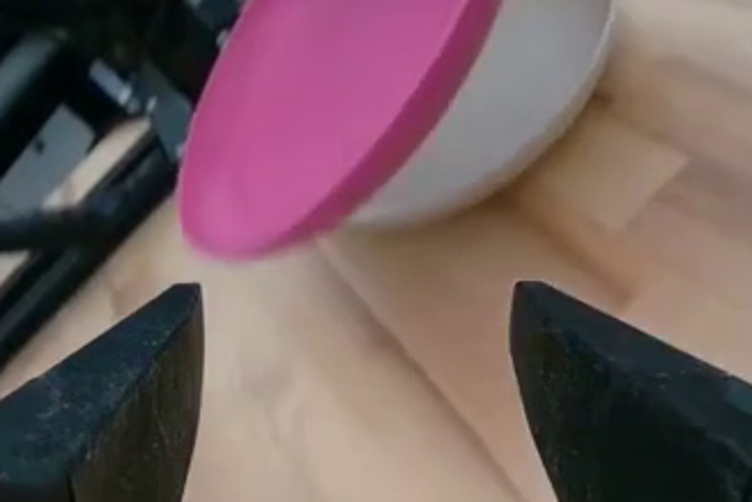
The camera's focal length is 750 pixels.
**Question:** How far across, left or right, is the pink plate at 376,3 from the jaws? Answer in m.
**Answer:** right by 0.023

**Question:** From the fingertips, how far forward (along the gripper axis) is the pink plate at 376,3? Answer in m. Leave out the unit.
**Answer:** 0.225

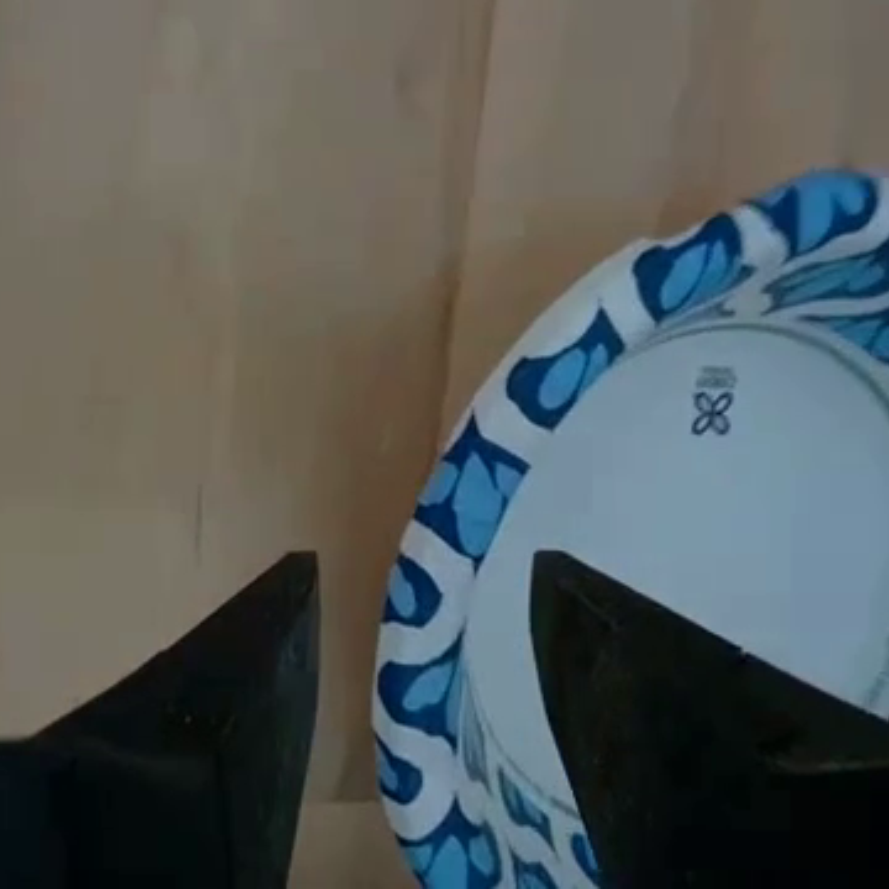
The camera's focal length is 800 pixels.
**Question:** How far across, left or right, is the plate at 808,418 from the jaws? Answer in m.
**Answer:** right by 0.106

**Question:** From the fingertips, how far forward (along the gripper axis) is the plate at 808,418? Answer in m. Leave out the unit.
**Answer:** 0.102

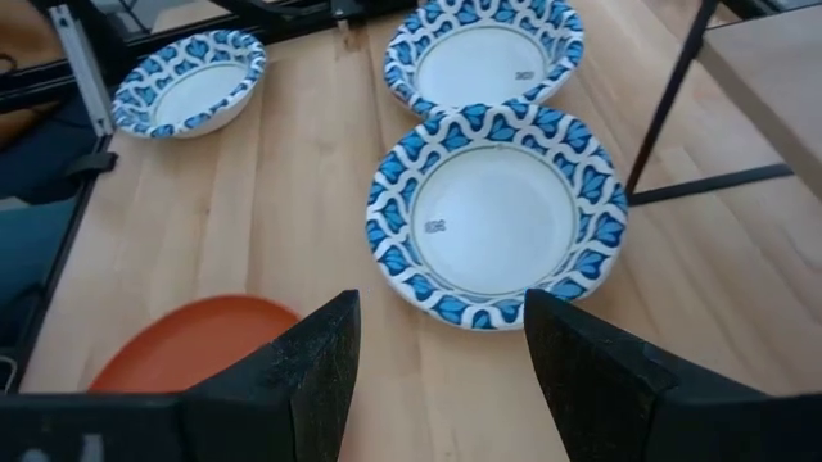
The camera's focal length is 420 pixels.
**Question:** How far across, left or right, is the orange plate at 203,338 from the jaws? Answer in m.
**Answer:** left by 0.169

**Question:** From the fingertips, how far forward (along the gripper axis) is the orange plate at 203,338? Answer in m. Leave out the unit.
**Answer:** 0.175

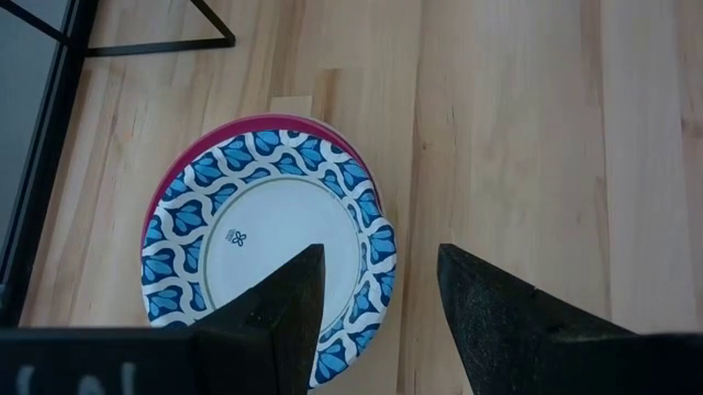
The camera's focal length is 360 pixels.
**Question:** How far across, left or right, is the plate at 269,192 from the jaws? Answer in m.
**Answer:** left by 0.082

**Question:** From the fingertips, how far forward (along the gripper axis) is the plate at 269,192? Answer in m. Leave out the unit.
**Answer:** 0.188

